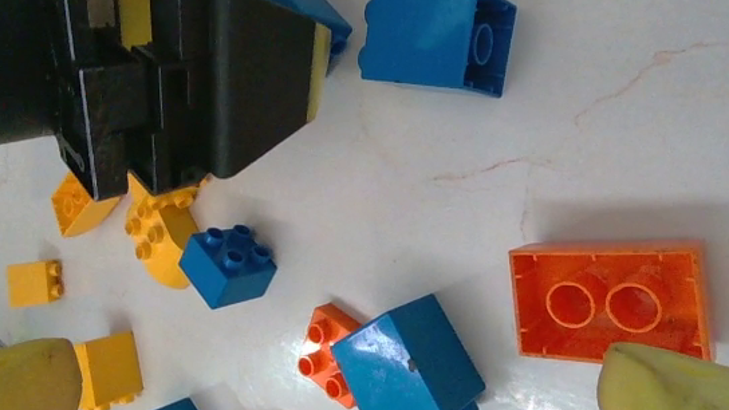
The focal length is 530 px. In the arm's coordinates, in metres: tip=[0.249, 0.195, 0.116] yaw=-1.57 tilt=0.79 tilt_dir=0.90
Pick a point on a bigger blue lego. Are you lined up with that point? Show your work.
Bigger blue lego: at (413, 379)
Spot straight below the gripper: (509, 288)
Gap right in the image ≈ -0.028 m
Gap up in the image ≈ -0.032 m
Image right, in the arm's axes = (cos(yaw), sin(yaw)) = (cos(-1.57), sin(-1.57)) = (0.001, -1.000)
Image up, in the arm's axes = (-sin(yaw), cos(yaw)) = (1.000, 0.001)
Move = gap right × image right + gap up × image up = -0.028 × (0.001, -1.000) + (-0.032) × (1.000, 0.001) = (-0.032, 0.028) m
Goal = tip + move = (0.249, 0.195) + (-0.032, 0.028) = (0.217, 0.223) m
Length of the move = √((-0.032)² + 0.028²) = 0.043 m
Lined up (within 0.02 m)? 0.043 ≥ 0.02, so no
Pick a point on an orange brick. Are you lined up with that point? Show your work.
Orange brick: at (586, 298)
Spot straight below the gripper: (509, 288)
Gap right in the image ≈ 0.021 m
Gap up in the image ≈ -0.001 m
Image right, in the arm's axes = (cos(yaw), sin(yaw)) = (cos(-1.57), sin(-1.57)) = (0.001, -1.000)
Image up, in the arm's axes = (-sin(yaw), cos(yaw)) = (1.000, 0.001)
Move = gap right × image right + gap up × image up = 0.021 × (0.001, -1.000) + (-0.001) × (1.000, 0.001) = (-0.001, -0.021) m
Goal = tip + move = (0.249, 0.195) + (-0.001, -0.021) = (0.248, 0.174) m
Length of the move = √((-0.001)² + (-0.021)²) = 0.021 m
Lined up (within 0.02 m)? 0.021 ≥ 0.02, so no
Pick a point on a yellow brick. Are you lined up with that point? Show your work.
Yellow brick: at (35, 284)
Spot straight below the gripper: (509, 288)
Gap right in the image ≈ -0.359 m
Gap up in the image ≈ -0.050 m
Image right, in the arm's axes = (cos(yaw), sin(yaw)) = (cos(-1.57), sin(-1.57)) = (0.001, -1.000)
Image up, in the arm's axes = (-sin(yaw), cos(yaw)) = (1.000, 0.001)
Move = gap right × image right + gap up × image up = -0.359 × (0.001, -1.000) + (-0.050) × (1.000, 0.001) = (-0.050, 0.359) m
Goal = tip + move = (0.249, 0.195) + (-0.050, 0.359) = (0.199, 0.554) m
Length of the move = √((-0.050)² + 0.359²) = 0.362 m
Lined up (within 0.02 m)? 0.362 ≥ 0.02, so no
